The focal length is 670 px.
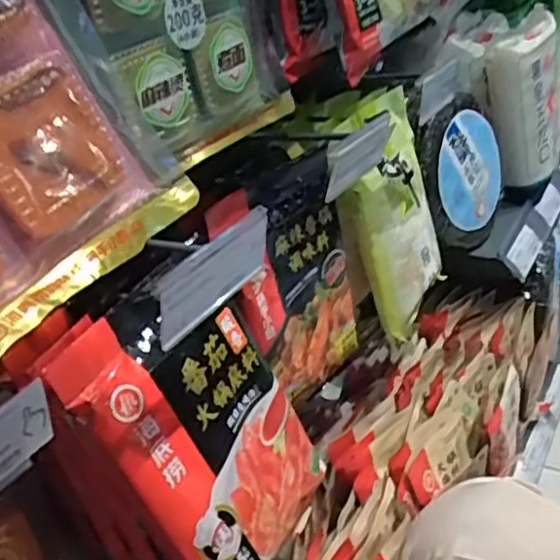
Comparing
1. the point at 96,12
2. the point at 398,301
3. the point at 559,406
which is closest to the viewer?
the point at 96,12

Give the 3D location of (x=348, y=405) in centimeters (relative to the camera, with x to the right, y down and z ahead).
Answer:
(8.2, 15.1, 80.5)

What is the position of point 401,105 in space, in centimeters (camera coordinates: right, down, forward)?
(13.7, -19.6, 73.7)

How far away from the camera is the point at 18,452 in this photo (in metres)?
0.30

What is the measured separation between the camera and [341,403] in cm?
80.6

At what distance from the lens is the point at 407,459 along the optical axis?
2.373 feet

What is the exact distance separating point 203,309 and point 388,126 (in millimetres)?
249

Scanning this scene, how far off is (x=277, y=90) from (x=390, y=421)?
433 mm

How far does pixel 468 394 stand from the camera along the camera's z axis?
0.81 metres

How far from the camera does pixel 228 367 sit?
48.6cm

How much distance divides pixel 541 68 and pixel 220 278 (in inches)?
29.80

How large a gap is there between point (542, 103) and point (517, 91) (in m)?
0.08

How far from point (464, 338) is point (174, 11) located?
2.089 ft

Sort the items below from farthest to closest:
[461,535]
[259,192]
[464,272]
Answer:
[464,272], [259,192], [461,535]

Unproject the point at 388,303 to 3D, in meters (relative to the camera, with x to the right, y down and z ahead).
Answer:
(0.117, 0.025, 0.716)

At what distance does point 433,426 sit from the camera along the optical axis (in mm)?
750

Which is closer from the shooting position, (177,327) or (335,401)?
(177,327)

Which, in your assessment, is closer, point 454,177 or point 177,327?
point 177,327

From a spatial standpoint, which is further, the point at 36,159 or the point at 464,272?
the point at 464,272

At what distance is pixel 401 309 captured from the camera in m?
0.72

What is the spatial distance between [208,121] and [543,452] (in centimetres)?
73.3

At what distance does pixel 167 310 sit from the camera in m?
0.36

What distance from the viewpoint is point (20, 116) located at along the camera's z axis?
26.2 cm
